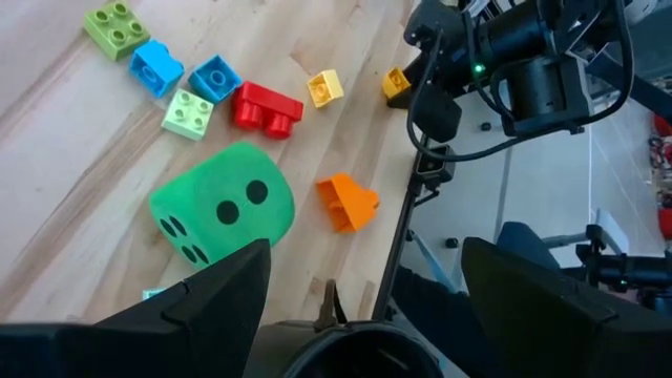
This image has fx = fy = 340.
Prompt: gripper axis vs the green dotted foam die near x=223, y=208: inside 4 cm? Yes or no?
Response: no

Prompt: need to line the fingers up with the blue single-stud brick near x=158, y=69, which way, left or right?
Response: left

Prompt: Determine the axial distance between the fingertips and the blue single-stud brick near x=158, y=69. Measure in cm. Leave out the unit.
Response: 18.3

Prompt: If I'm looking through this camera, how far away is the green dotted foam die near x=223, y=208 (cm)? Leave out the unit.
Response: 23.0

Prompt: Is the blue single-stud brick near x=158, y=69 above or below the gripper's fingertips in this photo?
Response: above

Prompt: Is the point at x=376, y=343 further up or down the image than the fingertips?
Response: down

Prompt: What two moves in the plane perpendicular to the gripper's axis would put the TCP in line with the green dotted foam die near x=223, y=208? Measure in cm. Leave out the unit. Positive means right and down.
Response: (-8.9, 3.4)

